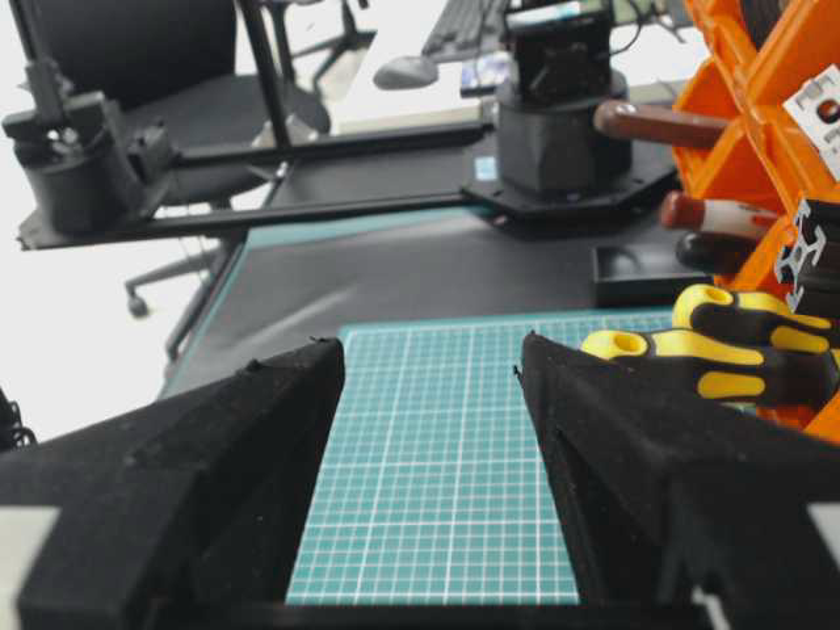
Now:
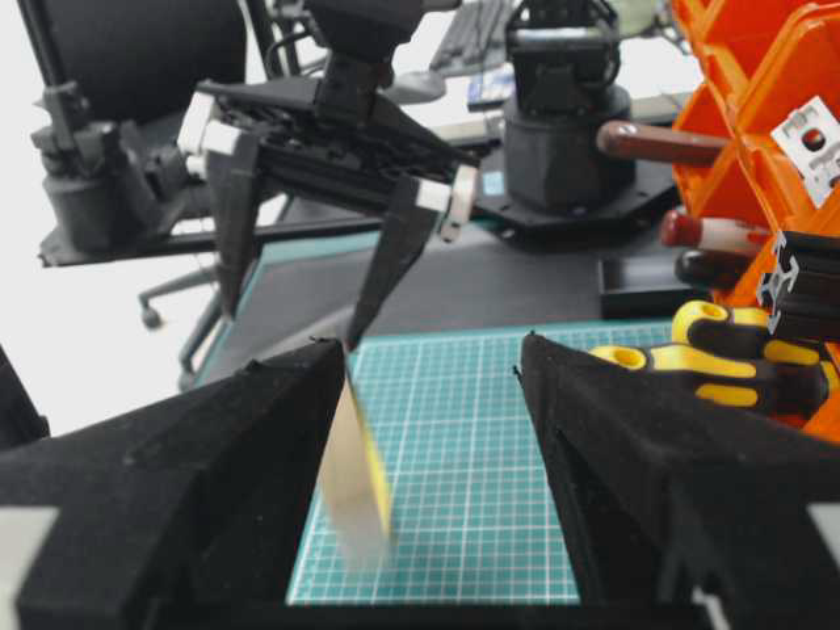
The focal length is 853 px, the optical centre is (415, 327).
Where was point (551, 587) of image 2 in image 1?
[542, 584]
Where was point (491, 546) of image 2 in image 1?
[480, 541]
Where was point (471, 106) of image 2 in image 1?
[463, 92]
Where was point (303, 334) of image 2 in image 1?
[290, 321]
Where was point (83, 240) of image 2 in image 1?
[63, 222]
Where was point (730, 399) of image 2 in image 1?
[736, 388]
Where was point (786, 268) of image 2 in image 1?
[811, 239]
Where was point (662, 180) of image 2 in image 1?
[659, 166]
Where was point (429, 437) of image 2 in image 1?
[418, 428]
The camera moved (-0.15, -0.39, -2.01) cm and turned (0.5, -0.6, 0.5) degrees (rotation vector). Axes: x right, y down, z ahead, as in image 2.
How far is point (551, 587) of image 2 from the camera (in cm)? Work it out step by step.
In image 1: (542, 584)
Lens distortion: small
With the camera's turn undone = (542, 584) rotated by (-0.5, 0.6, -0.5) degrees = (554, 591)
Parallax in y = 591 - 587 = 4 px, too small to triangulate
Estimated depth ≈ 45.9 cm
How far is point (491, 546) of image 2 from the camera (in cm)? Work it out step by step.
In image 1: (480, 541)
Lens distortion: small
With the camera's turn undone = (480, 541) rotated by (-0.5, 0.6, -0.5) degrees = (491, 549)
Parallax in y = 549 - 546 = 3 px, too small to triangulate
Estimated depth ≈ 48.8 cm
